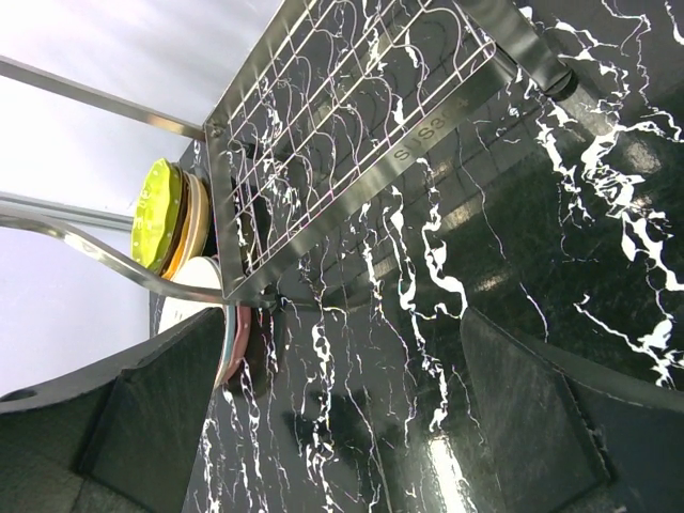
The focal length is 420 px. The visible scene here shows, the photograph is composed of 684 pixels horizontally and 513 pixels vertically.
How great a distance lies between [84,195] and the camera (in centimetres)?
92.4

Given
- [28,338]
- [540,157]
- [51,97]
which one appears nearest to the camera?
[540,157]

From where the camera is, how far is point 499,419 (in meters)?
0.11

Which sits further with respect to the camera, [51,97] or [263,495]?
[51,97]

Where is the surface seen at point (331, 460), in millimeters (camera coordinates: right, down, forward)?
(-14, 199, 416)

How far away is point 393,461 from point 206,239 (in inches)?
18.74

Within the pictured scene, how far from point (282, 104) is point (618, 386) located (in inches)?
23.25

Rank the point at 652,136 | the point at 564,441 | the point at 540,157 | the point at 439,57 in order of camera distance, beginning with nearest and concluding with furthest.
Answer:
the point at 564,441
the point at 652,136
the point at 540,157
the point at 439,57

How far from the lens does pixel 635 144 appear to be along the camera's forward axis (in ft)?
0.85

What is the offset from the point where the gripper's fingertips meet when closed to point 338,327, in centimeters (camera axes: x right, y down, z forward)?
(-0.7, 5.0, 28.9)

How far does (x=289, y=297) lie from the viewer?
20.12 inches

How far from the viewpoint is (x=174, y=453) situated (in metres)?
0.11

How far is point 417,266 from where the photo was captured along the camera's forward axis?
1.220 ft

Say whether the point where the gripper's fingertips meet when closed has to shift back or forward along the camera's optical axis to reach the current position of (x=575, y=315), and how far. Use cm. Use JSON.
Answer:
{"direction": "forward", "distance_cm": 12.0}

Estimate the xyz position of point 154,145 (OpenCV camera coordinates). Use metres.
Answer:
(-0.390, -0.234, 0.846)

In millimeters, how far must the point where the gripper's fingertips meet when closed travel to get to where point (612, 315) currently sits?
195

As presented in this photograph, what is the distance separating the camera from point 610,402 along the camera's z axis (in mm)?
65

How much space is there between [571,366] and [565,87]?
10.82 inches

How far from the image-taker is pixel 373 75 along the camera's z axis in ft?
1.49

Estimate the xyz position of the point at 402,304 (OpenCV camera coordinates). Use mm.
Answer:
(51, 39, 379)

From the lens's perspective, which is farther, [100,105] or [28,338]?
[28,338]

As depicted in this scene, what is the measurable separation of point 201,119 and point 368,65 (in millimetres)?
469

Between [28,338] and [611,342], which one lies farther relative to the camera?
[28,338]

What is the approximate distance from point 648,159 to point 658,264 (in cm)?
6.5

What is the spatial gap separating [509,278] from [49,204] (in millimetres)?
996

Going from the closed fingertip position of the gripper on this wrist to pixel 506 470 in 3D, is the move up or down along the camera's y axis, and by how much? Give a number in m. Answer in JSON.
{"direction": "down", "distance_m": 0.035}

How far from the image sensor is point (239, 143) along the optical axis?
2.109ft
